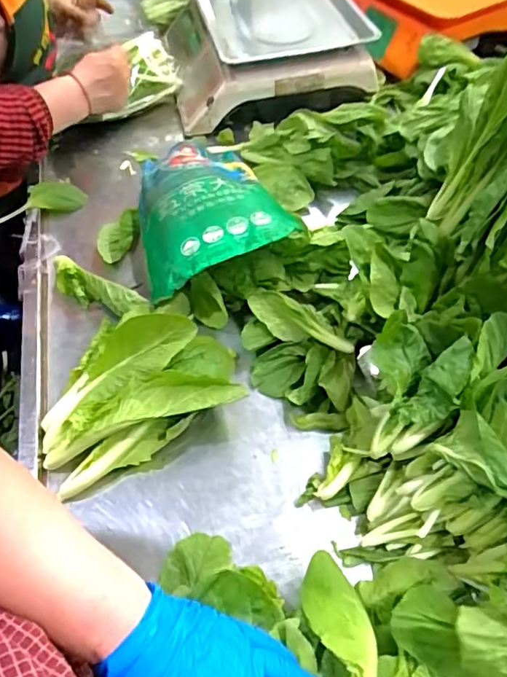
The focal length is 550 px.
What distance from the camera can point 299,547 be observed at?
509 mm

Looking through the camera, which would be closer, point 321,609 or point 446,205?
point 321,609

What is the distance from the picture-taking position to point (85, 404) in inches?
21.86

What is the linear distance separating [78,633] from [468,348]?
366 mm

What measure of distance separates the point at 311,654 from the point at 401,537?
0.133 m

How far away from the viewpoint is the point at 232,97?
0.837m

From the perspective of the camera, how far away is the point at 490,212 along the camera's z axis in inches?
18.53

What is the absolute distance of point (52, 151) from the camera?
2.936 ft

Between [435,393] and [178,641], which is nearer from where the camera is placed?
[178,641]

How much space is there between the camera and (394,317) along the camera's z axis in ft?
1.667

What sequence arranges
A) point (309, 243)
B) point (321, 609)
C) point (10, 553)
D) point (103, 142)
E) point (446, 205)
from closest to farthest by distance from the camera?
point (10, 553) → point (321, 609) → point (446, 205) → point (309, 243) → point (103, 142)

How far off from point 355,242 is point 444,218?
11.7 centimetres

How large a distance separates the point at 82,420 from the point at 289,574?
249 mm

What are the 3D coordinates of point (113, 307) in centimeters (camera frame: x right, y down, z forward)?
(-17.5, -3.8, 66.7)

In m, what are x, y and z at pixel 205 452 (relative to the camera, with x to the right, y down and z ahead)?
(-0.052, 0.121, 0.568)

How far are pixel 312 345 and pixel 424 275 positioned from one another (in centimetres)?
13.9

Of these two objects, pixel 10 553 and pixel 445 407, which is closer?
pixel 10 553

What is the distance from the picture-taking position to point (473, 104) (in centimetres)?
58.7

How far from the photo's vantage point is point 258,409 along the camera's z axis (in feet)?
1.950

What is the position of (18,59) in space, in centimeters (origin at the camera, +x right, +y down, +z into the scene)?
(-32.3, -38.2, 73.9)

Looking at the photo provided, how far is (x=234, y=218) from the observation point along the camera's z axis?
0.620 m

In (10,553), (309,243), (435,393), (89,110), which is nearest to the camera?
(10,553)

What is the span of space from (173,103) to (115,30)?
20.6cm
